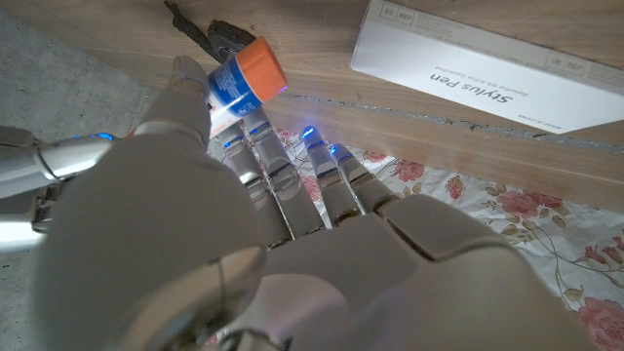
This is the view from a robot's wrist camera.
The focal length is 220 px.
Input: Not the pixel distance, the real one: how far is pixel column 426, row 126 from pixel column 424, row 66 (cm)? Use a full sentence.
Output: The actual distance between pixel column 426, row 126 and pixel column 424, row 66 is close to 15.7 cm.
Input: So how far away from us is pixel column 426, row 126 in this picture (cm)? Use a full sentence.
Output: The estimated depth of pixel column 426, row 126 from the camera is 30.1 cm.
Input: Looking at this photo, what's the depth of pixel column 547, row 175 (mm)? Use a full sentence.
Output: The range from the camera to pixel column 547, row 175 is 322 mm.
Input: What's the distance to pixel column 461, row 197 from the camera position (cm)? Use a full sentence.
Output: The range from the camera to pixel column 461, row 197 is 46.1 cm.
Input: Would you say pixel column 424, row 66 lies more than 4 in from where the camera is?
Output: yes
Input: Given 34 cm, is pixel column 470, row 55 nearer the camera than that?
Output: yes
